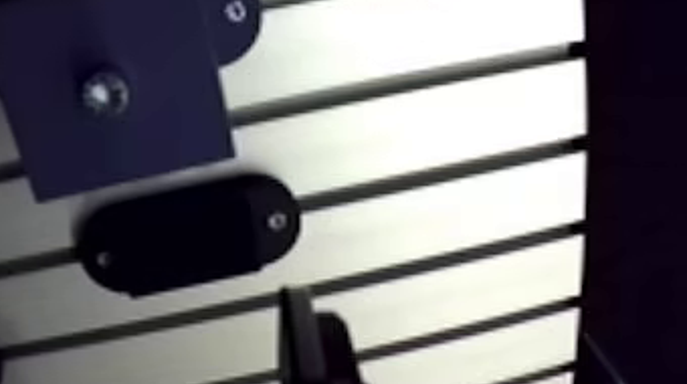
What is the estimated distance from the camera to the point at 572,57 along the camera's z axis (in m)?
0.363

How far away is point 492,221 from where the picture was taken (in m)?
0.392

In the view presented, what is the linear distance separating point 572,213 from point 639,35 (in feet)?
3.896

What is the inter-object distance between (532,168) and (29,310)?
262mm

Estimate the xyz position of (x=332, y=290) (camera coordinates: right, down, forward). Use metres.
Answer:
(-0.006, 0.050, 0.394)

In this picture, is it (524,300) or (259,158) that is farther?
(524,300)

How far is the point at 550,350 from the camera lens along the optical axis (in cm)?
44.3

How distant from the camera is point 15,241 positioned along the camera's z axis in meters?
0.343

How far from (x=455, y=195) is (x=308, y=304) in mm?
236

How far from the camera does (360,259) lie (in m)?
0.386

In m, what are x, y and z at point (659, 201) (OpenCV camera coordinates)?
(0.713, 0.016, 1.636)

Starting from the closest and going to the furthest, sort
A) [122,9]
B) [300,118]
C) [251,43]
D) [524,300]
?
[122,9]
[251,43]
[300,118]
[524,300]

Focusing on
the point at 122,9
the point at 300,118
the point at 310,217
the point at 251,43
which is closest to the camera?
the point at 122,9

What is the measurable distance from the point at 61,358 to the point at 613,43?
131.2 cm

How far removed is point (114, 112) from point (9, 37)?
1.73 inches

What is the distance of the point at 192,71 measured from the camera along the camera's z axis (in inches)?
10.01

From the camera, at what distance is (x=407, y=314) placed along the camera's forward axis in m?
0.408

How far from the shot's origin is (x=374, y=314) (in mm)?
403

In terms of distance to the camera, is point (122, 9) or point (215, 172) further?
point (215, 172)

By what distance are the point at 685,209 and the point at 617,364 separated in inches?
17.38

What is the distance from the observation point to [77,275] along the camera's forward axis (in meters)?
0.359

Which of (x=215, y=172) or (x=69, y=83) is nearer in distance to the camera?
(x=69, y=83)

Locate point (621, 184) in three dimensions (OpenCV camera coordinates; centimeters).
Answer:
(60.0, -1.8, 159.3)
